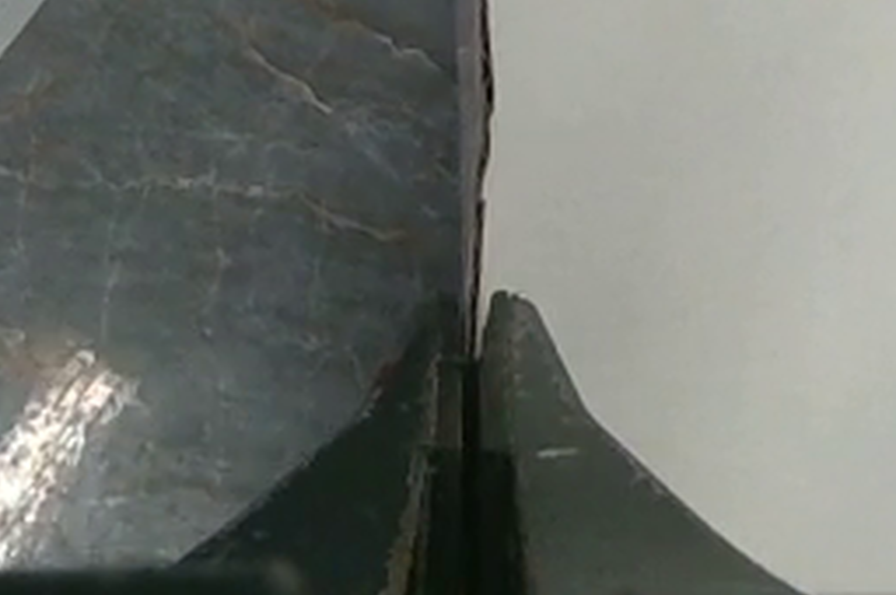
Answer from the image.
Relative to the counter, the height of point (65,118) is 0.0 centimeters.
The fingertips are 16.3 centimeters off the counter.
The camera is 31.3 centimeters above the counter.
